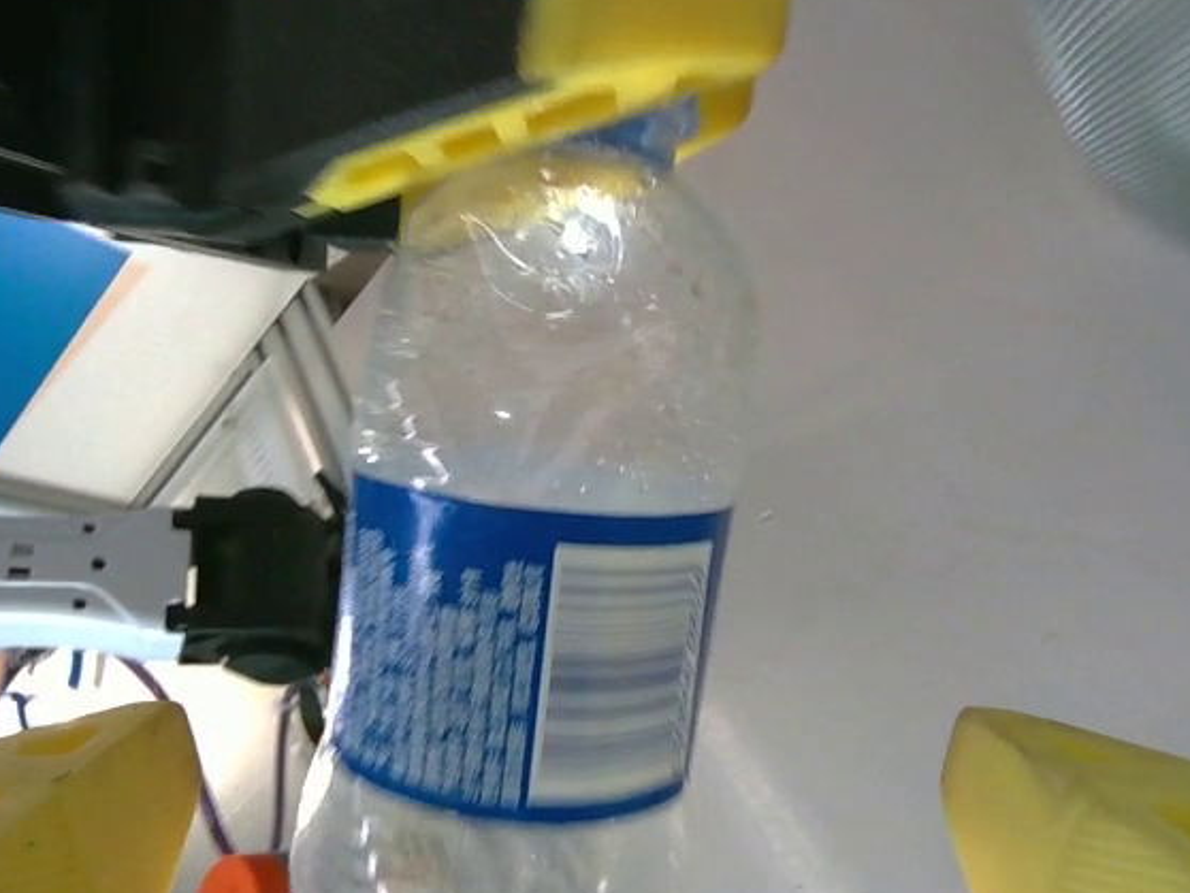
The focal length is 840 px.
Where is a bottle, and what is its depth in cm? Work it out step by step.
Location: (551, 423)
Opposite edges: (350, 510), (722, 560)
Apparent span = √((722 − 350)² + (560 − 510)²) = 375 px
Real span ≈ 5.0 cm
Distance from the camera = focal length × real span ÷ apparent span = 840 × 5.0 ÷ 375 = 11.2 cm
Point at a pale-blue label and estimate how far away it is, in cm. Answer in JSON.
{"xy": [523, 648], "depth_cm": 10.1}
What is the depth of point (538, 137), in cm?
9.9
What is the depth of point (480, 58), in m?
0.087
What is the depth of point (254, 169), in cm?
9.5
